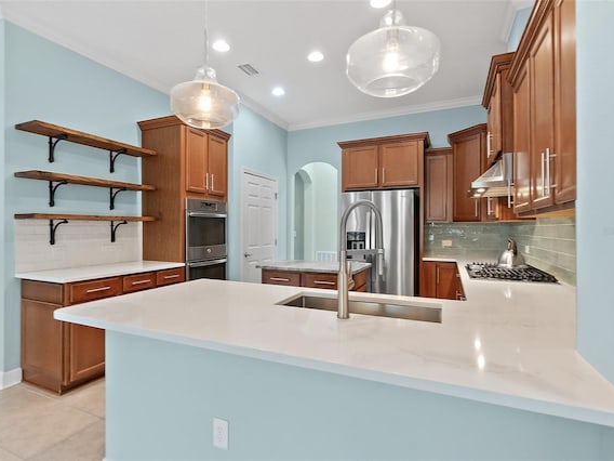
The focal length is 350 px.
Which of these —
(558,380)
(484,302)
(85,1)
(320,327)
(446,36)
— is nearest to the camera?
(558,380)

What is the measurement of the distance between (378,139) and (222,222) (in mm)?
2379

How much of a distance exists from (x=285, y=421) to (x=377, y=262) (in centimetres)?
317

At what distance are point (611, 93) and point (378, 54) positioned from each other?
3.02 ft

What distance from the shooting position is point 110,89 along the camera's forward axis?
3496 mm

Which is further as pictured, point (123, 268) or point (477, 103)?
point (477, 103)

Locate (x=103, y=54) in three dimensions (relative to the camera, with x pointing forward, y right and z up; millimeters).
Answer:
(3359, -2010, 1731)

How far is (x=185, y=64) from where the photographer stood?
370 cm

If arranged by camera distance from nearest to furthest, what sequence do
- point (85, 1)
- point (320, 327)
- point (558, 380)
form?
point (558, 380) < point (320, 327) < point (85, 1)

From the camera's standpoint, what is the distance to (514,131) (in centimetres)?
235

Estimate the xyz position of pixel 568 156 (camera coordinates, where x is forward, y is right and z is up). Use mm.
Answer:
(1372, 1005, 286)

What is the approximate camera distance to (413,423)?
3.60ft

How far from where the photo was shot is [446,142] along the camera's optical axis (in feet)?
16.5

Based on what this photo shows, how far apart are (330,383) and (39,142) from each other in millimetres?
3195

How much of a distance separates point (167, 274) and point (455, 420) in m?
2.98

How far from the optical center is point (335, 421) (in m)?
1.18

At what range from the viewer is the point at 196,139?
3845 millimetres

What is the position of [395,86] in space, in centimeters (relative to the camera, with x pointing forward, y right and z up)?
(173, 43, 71)

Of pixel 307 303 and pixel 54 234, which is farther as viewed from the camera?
pixel 54 234

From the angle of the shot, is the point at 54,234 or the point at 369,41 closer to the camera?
the point at 369,41

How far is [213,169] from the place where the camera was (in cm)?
411

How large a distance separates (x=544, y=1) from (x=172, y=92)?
1.86 meters

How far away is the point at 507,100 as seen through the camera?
2478 millimetres
